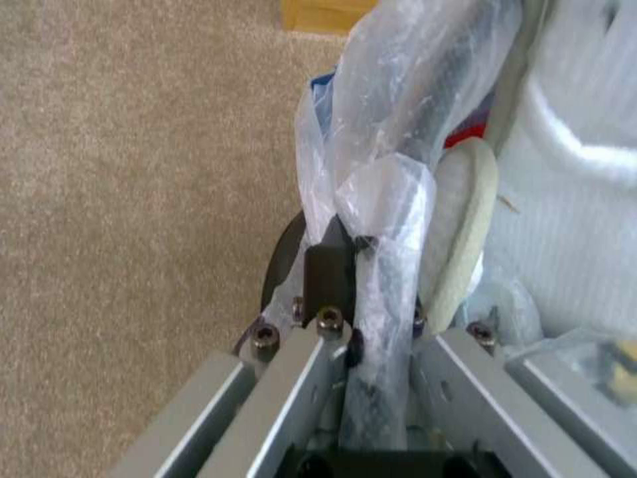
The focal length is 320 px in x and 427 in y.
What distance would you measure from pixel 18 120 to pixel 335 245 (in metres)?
0.453

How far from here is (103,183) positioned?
0.380 metres

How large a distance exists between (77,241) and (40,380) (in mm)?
111

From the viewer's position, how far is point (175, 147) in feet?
1.357

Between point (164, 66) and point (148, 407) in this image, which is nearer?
point (148, 407)

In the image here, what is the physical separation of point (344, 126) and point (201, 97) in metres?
0.366

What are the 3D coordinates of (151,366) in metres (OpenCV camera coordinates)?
(-0.182, 0.103, 0.353)

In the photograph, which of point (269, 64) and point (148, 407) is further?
point (269, 64)

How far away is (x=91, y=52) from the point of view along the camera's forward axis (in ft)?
1.361

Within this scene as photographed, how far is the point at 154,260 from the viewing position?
1.234 ft

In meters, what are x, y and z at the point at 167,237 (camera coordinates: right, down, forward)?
(-0.179, -0.004, 0.386)

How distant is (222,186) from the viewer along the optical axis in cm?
41.9

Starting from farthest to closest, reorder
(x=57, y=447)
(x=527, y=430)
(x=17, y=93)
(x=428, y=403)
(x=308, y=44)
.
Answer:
(x=308, y=44) → (x=17, y=93) → (x=57, y=447) → (x=428, y=403) → (x=527, y=430)

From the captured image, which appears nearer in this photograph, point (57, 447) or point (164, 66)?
point (57, 447)

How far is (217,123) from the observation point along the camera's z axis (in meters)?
0.436

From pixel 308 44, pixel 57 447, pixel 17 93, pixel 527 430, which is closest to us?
pixel 527 430

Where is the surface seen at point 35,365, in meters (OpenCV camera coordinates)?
(-0.284, 0.094, 0.324)

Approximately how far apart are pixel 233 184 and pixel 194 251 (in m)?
0.083

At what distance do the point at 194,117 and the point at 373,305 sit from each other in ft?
1.307

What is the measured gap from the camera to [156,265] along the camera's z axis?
0.376 m

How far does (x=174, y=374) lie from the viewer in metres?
0.358

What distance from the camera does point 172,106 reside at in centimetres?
42.5

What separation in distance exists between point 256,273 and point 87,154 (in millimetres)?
228
